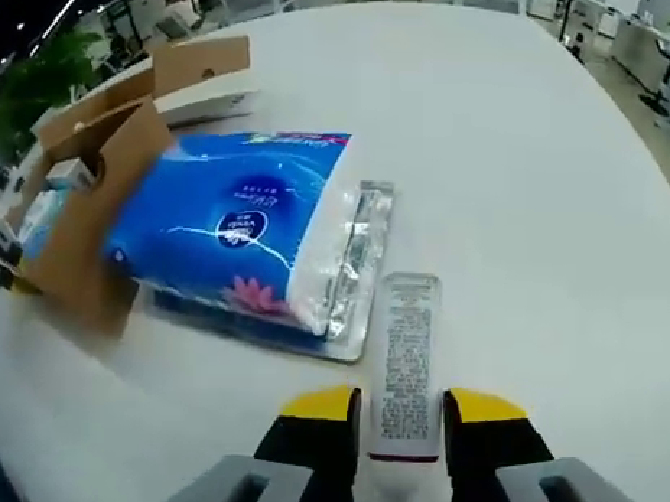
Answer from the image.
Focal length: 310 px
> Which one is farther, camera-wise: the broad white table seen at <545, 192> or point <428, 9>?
Point <428, 9>.
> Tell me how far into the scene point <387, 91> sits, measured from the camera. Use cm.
About 28.2 cm.
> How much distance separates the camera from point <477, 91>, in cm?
About 26.5 cm.
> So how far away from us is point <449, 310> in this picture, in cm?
About 15.0 cm.
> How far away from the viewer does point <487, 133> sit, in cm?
About 22.3 cm.
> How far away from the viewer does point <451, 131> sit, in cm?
About 23.0 cm.
